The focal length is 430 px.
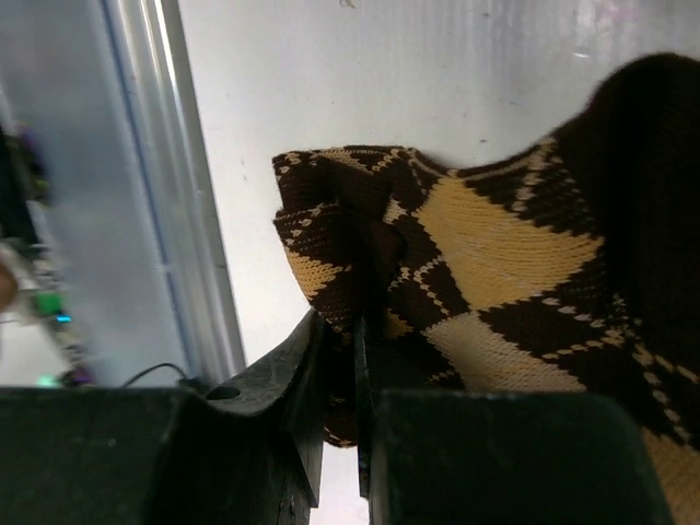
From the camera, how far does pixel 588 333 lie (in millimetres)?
86

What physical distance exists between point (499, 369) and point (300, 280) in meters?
0.061

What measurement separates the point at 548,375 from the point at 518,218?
3.7cm

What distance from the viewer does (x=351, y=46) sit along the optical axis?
13.4cm

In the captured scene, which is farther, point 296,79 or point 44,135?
point 44,135

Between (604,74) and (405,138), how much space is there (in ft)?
0.180

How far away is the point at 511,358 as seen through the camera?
3.94 inches

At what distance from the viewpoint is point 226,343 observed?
0.857ft

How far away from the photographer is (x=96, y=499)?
2.9cm

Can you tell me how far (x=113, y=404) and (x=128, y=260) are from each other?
1.209ft

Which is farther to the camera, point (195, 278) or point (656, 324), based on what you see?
point (195, 278)

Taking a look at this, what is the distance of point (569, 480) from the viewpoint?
0.098 ft

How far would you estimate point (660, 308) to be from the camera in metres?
0.076

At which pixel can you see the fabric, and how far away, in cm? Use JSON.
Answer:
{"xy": [481, 252], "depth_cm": 9.4}

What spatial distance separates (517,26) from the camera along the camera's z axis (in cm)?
9.8

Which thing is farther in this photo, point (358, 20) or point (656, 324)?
point (358, 20)

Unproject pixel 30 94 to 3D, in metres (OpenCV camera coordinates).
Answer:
(-0.351, -0.177, 0.454)

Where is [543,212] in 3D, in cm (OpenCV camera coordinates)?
(3.4, -0.9, 7.9)
